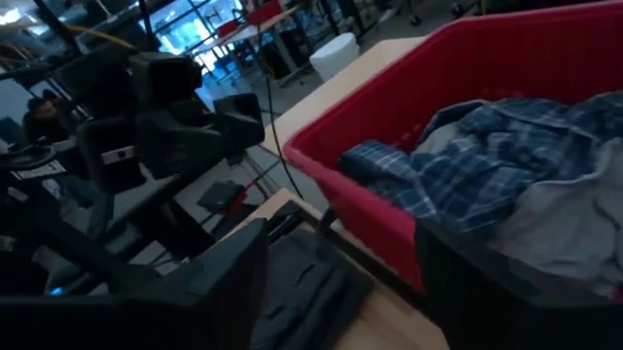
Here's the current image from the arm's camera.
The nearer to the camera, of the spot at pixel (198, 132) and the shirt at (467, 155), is the spot at pixel (198, 132).
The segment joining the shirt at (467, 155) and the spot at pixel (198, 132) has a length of 34 centimeters.
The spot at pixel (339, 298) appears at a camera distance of 52 centimeters.
